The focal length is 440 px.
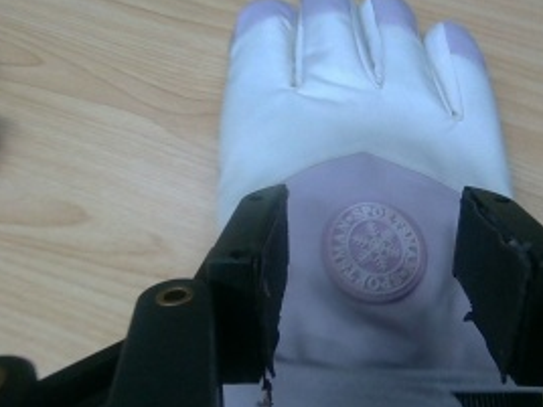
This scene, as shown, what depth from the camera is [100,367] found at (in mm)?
69

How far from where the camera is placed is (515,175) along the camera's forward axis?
0.17m

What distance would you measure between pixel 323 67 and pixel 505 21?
12.1 cm

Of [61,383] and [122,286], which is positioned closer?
[61,383]

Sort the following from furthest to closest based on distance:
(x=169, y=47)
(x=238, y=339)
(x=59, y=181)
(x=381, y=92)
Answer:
(x=169, y=47)
(x=59, y=181)
(x=381, y=92)
(x=238, y=339)

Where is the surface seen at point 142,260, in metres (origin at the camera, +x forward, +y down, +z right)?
(0.176, 0.022, -0.048)

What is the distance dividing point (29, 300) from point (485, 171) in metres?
0.17

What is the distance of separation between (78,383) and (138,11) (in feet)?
0.70

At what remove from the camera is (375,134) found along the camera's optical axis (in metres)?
0.13

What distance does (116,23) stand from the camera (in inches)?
9.20

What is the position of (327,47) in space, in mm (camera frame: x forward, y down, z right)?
(164, -59, 21)

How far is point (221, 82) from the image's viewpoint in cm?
21.0

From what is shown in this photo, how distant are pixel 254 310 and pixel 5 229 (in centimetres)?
15.2

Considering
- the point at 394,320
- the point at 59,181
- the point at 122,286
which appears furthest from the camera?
the point at 59,181

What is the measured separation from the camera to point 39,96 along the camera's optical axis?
0.714 feet

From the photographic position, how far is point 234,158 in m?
0.15

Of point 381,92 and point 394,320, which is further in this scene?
point 381,92

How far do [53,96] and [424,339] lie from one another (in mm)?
197

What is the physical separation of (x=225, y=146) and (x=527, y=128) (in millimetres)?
131

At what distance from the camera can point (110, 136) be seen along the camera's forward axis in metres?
0.20

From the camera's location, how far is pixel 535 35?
0.20m

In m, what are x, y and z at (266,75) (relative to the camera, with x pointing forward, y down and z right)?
(0.164, -0.047, -0.001)
